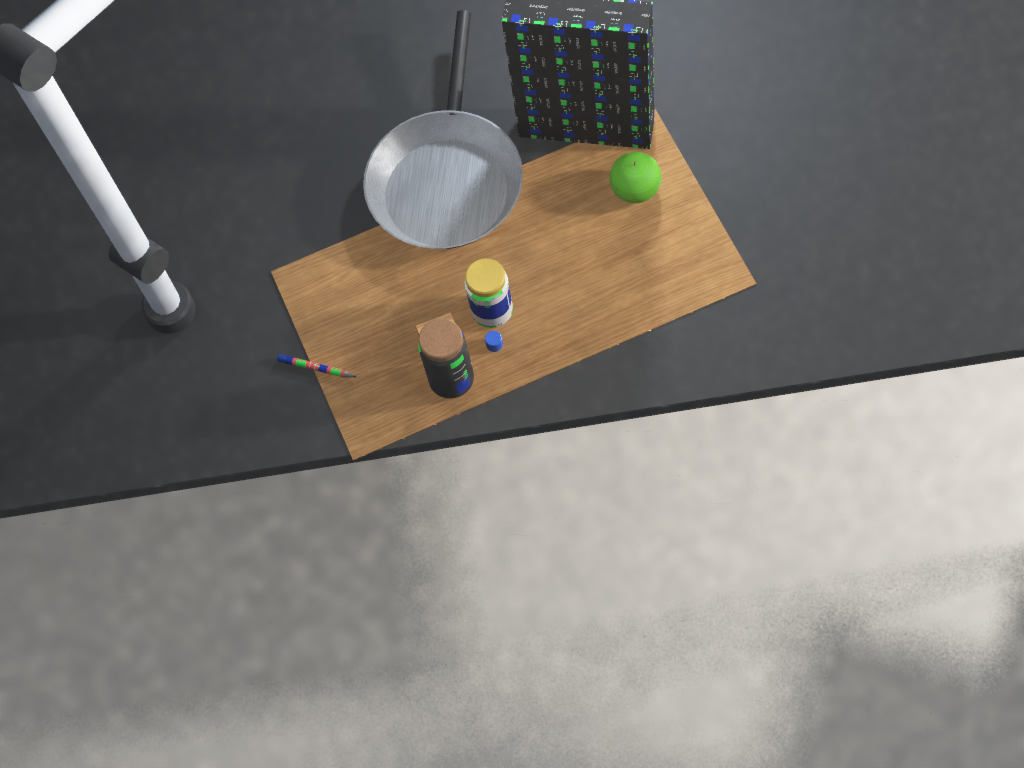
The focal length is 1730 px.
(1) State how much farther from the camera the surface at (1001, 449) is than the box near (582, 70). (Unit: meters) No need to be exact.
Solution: 0.9m
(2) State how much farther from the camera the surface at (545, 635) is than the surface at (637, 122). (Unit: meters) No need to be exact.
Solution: 0.7m
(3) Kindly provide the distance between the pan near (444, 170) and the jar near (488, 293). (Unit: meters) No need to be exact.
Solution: 0.3m
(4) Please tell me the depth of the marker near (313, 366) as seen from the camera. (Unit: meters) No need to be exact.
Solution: 2.5m
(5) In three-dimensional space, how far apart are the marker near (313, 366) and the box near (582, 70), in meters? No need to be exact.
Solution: 0.6m
